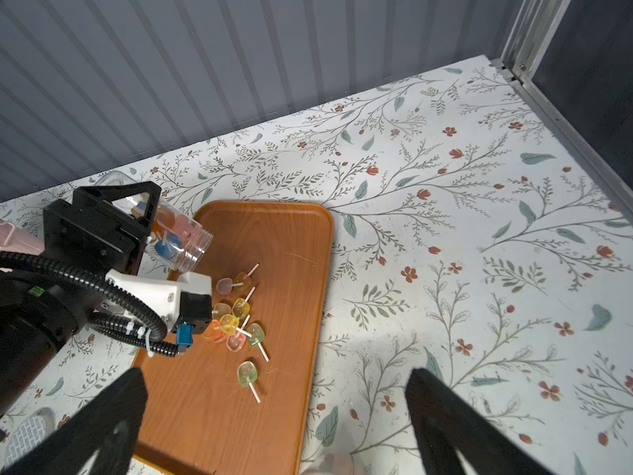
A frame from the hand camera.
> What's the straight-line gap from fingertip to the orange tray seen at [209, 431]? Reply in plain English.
The orange tray is 243 millimeters away.
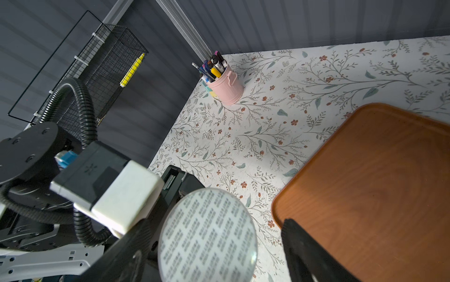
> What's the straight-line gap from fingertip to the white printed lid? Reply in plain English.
The white printed lid is 12 millimeters away.
